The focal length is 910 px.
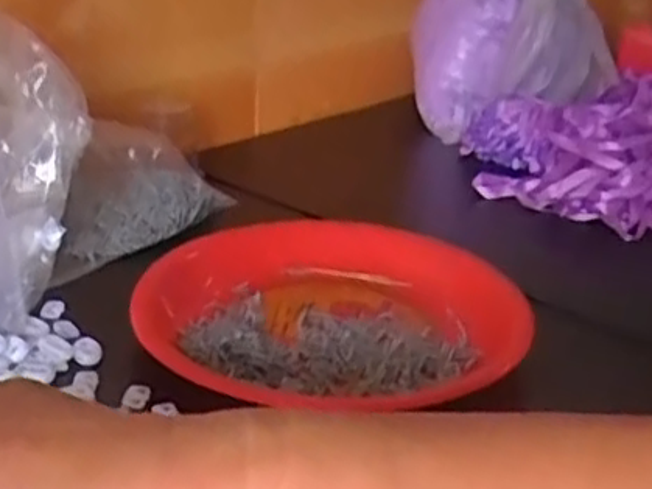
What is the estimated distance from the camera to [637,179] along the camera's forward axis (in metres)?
0.735

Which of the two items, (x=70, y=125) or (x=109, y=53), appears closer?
(x=70, y=125)

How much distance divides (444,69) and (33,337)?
1.765ft

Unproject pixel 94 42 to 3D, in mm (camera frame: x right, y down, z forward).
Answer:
(-298, -259, 1174)

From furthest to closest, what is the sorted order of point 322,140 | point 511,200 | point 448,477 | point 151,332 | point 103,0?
1. point 103,0
2. point 322,140
3. point 511,200
4. point 151,332
5. point 448,477

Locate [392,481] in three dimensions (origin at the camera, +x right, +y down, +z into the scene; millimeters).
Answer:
(21, 73, 280)

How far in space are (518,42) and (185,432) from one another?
694 mm

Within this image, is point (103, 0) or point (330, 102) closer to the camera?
point (330, 102)

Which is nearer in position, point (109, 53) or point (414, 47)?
point (414, 47)

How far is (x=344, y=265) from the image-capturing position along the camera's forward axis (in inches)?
24.53

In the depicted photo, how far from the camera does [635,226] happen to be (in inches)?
28.19

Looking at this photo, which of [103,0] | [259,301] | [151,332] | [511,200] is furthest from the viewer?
[103,0]

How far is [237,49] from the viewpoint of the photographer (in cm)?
104.6

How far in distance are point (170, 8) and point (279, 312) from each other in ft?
1.966

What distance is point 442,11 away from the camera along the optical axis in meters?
0.898

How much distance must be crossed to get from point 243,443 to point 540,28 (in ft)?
2.278

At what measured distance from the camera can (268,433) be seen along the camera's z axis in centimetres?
27.8

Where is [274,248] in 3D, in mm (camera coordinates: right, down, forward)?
(-35, 3, 631)

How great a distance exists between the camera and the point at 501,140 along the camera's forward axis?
0.829 metres

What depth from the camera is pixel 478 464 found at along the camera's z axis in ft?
0.969

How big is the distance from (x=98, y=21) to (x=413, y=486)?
3.270ft

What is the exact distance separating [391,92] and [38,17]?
0.406 meters

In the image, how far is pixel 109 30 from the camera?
45.62 inches
